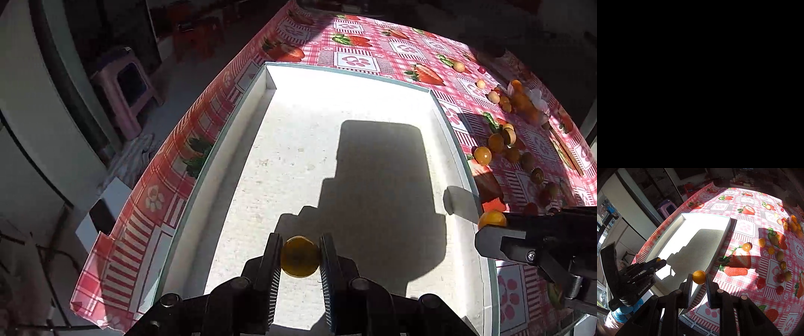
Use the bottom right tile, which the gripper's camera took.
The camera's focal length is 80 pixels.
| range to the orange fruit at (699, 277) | 4in |
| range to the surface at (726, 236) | 8in |
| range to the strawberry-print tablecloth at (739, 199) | 12in |
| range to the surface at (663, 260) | 8in |
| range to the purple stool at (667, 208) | 45in |
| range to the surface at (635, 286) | 4in |
